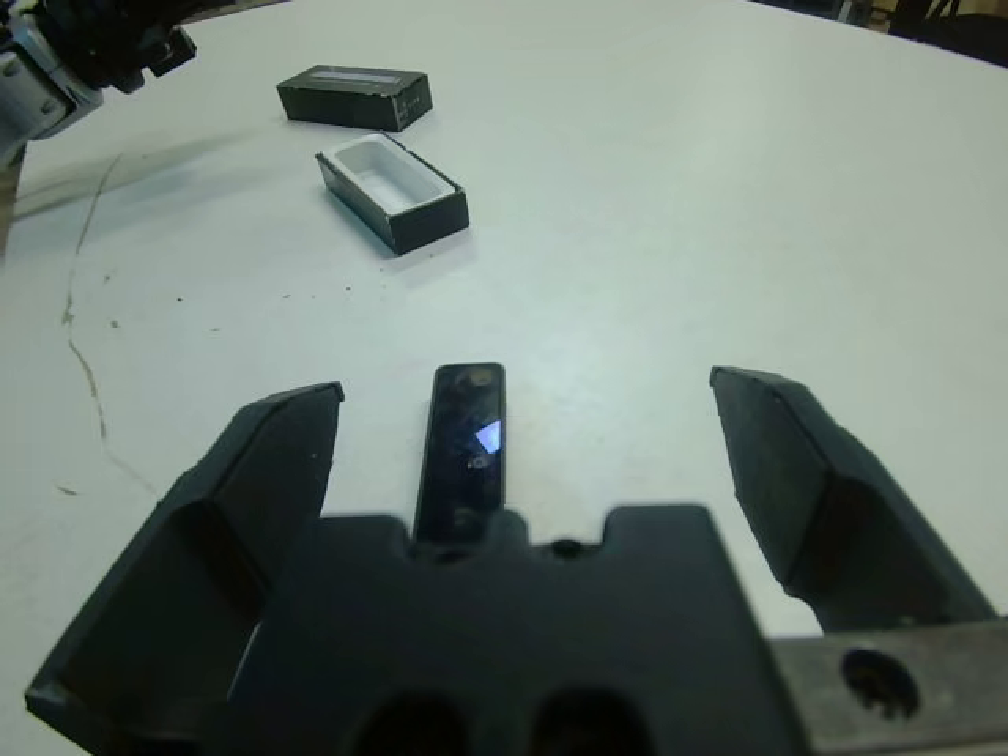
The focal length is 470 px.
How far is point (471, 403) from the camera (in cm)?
17.1
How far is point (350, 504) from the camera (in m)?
0.17
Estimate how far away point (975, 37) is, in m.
1.45
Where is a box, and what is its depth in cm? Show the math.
Position in the image: (363, 98)
Edges: (279, 92), (432, 104)
Apparent size = √((432 − 279)² + (104 − 92)²) = 153 px
Actual size ≈ 12.7 cm
Distance from the camera = focal length × actual size ÷ apparent size = 470 × 12.7 ÷ 153 = 39.0 cm
